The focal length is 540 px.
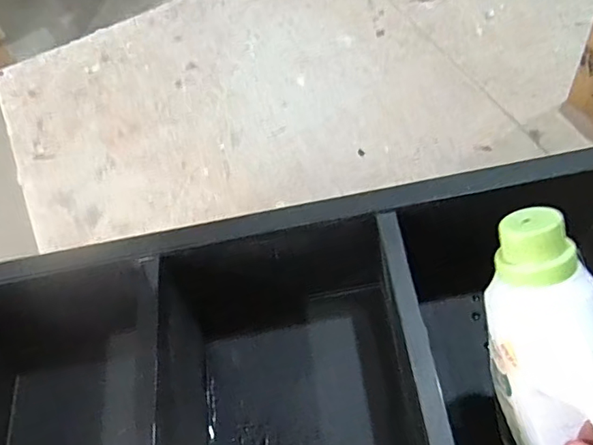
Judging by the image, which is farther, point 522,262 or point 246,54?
point 246,54

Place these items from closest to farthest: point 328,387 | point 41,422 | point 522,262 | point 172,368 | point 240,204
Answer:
point 522,262
point 172,368
point 328,387
point 41,422
point 240,204

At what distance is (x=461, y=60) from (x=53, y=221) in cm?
70.3

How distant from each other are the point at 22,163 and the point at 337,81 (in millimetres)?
548

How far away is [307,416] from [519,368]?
278 millimetres

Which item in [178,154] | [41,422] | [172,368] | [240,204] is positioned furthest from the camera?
[178,154]

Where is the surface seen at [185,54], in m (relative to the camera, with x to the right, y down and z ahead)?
(-0.201, -0.302, 1.052)

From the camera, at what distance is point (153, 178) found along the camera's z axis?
888mm

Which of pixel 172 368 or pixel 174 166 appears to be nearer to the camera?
pixel 172 368

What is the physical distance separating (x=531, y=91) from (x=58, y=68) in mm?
844

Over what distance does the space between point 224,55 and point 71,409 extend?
664mm

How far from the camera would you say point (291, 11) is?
3.508ft

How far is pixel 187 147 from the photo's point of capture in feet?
3.024

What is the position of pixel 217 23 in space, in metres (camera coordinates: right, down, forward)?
(-0.148, -0.371, 1.089)

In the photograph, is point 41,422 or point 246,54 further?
point 246,54

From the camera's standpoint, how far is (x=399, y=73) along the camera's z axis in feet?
3.050

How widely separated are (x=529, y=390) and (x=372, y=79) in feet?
2.117

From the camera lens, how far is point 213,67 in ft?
3.362

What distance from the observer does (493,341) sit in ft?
1.483

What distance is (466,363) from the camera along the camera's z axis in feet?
2.003

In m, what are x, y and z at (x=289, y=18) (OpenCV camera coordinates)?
(-0.010, -0.372, 1.060)

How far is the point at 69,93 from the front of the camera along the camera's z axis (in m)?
1.039

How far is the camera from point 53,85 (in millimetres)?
1055
